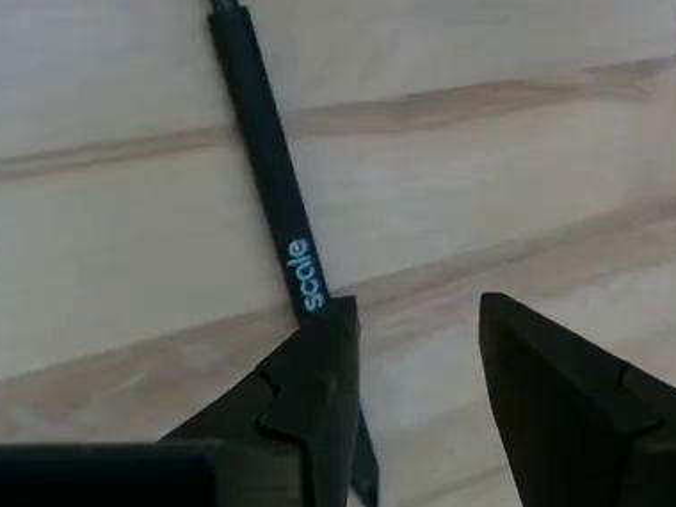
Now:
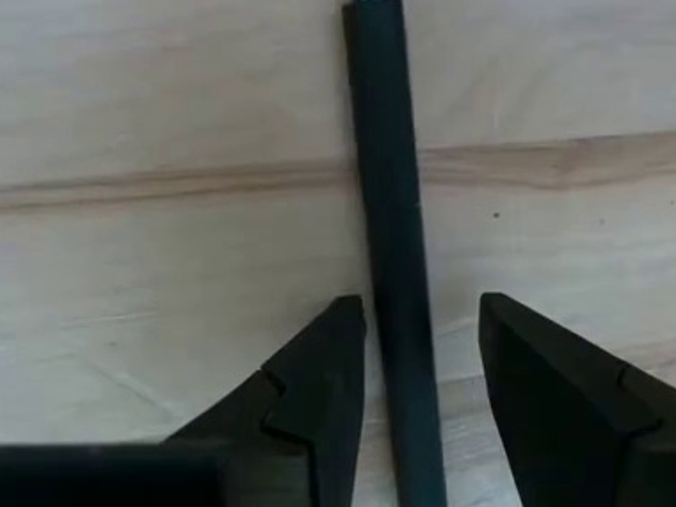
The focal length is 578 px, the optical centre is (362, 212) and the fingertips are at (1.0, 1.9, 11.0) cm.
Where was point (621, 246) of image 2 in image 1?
[458, 172]
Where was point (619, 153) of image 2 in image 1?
[443, 103]
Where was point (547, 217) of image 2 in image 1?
[398, 155]
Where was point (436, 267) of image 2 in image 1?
[321, 198]
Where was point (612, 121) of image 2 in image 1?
[432, 80]
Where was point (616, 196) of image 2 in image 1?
[446, 136]
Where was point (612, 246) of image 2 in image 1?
[451, 173]
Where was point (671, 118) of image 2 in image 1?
[478, 74]
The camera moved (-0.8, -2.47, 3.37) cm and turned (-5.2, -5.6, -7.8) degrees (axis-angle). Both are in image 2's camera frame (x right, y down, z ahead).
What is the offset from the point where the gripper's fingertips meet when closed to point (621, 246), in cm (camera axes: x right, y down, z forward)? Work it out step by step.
In image 1: (458, 172)
Lens distortion: small
Corrected for the turn = (458, 172) rotated by (5.2, 5.6, 7.8) degrees = (527, 135)
Disparity in y = 135 - 246 = -111 px
Pixels from centre = 135 - 212 = -77 px
Depth = (focal length · move down - pixels from centre · move ahead) / disparity = (578 · (-2.47) - (-77) · 3.37) / (-111) = (-1427.66 - (-259.49)) / (-111) = -1168.17 / (-111) = 10.5 cm
Right of the camera = (x - centre x) · depth / focal length = (621 - 362) · 10.5 / 578 = 4.7 cm
Down from the camera = (y - centre y) · depth / focal length = (246 - 212) · 10.5 / 578 = 0.6 cm
Offset = (right, down, depth) - fingertips = (4.7, 0.6, 10.5) - (1.0, 1.9, 11.0) = (3.7, -1.3, -0.5) cm
Would the fingertips close on that exact spot? maybe
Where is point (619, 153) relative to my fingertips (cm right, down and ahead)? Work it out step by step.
In image 1: (443, 103)
Lens distortion: small
Corrected for the turn = (443, 103) rotated by (5.2, 5.6, 7.8) degrees = (522, 61)
Disparity in x = 522 - 619 = -97 px
Pixels from centre = 522 - 362 = 160 px
Depth = (focal length · move right - pixels from centre · move ahead) / disparity = (578 · (-0.8) - 160 · 3.37) / (-97) = (-462.4 - 539.2) / (-97) = -1001.6 / (-97) = 10.3 cm
Right of the camera = (x - centre x) · depth / focal length = (619 - 362) · 10.3 / 578 = 4.6 cm
Down from the camera = (y - centre y) · depth / focal length = (153 - 212) · 10.3 / 578 = -1.1 cm
Offset = (right, down, depth) - fingertips = (4.6, -1.1, 10.3) - (1.0, 1.9, 11.0) = (3.6, -3.0, -0.7) cm
Would the fingertips close on that exact spot? no
